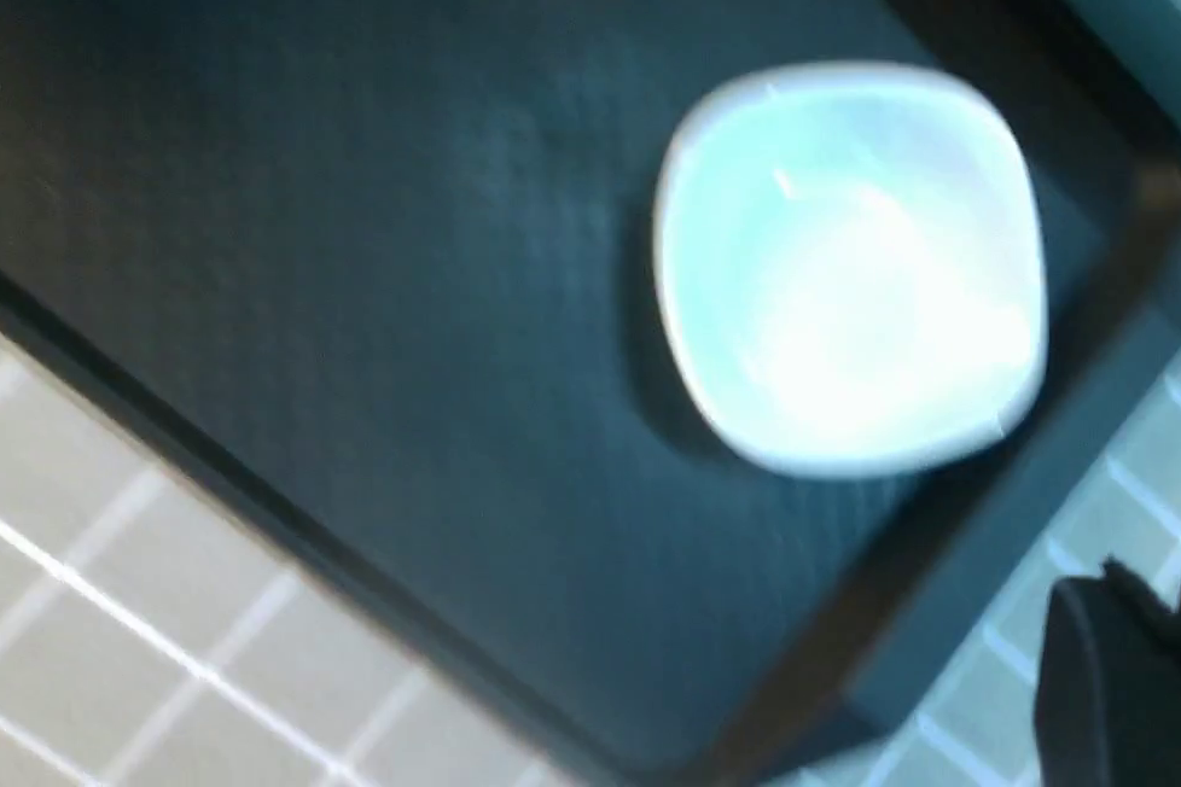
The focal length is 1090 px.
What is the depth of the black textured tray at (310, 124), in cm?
33.5
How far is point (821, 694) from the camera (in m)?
0.339
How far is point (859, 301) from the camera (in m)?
0.358
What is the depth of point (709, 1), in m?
0.359
